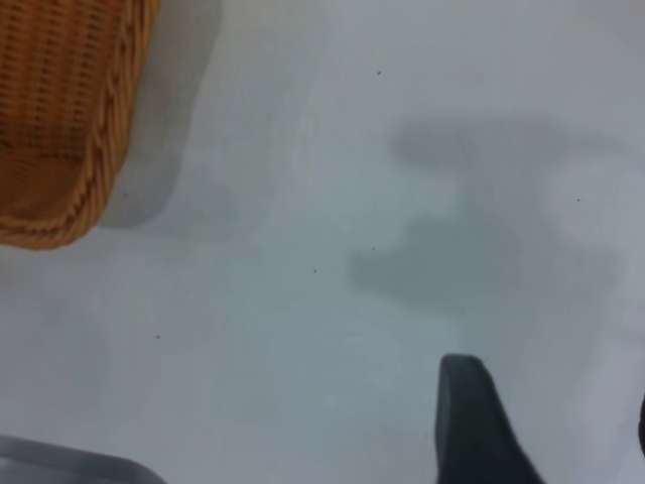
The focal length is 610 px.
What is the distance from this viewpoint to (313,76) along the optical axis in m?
0.364

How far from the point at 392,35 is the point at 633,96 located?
142mm

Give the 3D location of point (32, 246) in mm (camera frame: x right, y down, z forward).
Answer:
(-135, 0, 293)

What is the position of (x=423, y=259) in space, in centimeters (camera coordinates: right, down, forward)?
(6.5, 0.8, 37.4)

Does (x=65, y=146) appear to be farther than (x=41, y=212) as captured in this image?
Yes

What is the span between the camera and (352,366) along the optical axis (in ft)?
1.266

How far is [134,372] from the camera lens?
0.396 metres

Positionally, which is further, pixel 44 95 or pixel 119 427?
pixel 119 427

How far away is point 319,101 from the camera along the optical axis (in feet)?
1.200

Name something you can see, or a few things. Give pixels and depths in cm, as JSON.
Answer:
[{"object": "white table", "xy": [333, 304], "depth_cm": 38.1}]

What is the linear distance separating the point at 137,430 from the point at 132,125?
195 millimetres

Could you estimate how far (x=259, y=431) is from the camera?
0.396 metres

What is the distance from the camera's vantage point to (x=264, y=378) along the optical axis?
39.1 cm

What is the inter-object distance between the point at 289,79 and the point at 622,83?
19.1 centimetres

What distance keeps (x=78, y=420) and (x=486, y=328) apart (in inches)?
10.57

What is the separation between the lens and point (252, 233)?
37.9cm

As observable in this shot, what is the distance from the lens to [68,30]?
35.5 cm

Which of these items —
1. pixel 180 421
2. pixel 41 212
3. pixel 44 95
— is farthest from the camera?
pixel 180 421
